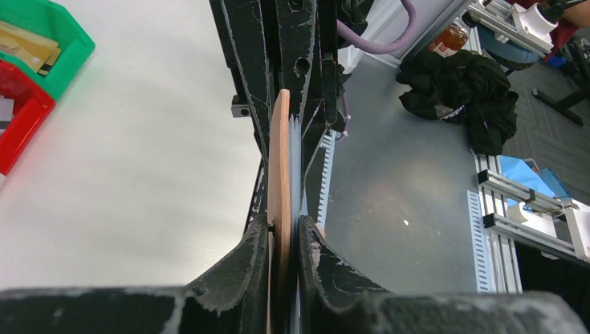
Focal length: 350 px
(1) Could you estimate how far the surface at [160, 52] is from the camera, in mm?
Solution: 612 millimeters
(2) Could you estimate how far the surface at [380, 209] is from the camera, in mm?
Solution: 654 millimeters
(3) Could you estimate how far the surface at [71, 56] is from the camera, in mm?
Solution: 501 millimeters
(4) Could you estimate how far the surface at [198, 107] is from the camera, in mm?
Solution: 592 millimeters
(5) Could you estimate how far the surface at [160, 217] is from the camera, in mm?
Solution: 484 millimeters
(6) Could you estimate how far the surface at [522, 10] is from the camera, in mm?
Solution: 1292 millimeters
